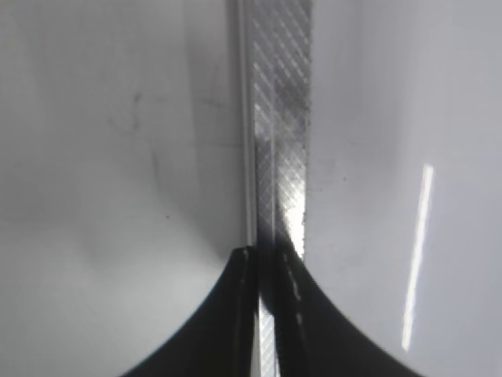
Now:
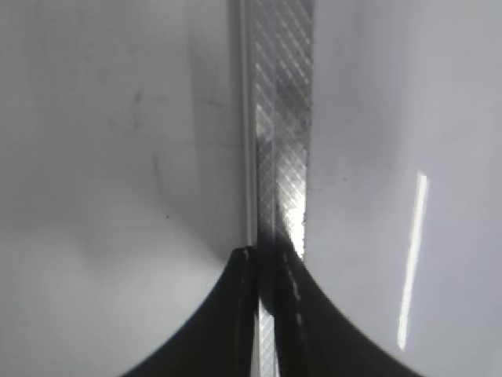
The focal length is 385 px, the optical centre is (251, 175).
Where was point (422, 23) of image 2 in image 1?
[423, 21]
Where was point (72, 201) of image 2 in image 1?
[73, 201]
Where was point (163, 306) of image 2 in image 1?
[164, 306]
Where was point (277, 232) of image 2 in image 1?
[276, 231]
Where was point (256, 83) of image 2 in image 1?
[255, 83]
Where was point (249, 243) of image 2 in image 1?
[249, 242]
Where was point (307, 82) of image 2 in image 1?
[305, 81]
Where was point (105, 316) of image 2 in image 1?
[107, 315]
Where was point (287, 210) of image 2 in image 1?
[286, 209]
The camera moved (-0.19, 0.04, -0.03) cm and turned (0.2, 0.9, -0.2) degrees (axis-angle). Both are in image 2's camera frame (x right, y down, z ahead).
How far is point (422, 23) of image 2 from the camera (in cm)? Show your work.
In image 1: (423, 21)
Lens distortion: small
With the camera's turn undone = (423, 21) rotated by (-0.2, -0.9, 0.2) degrees = (416, 24)
Disparity in x = 416 - 422 = -6 px, too small to triangulate
Estimated depth ≈ 10.7 cm
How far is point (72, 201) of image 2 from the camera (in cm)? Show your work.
In image 1: (73, 201)
Lens distortion: small
With the camera's turn undone = (73, 201) rotated by (-0.2, -0.9, 0.2) degrees = (65, 202)
Disparity in x = 65 - 72 = -7 px, too small to triangulate
Estimated depth ≈ 10.9 cm
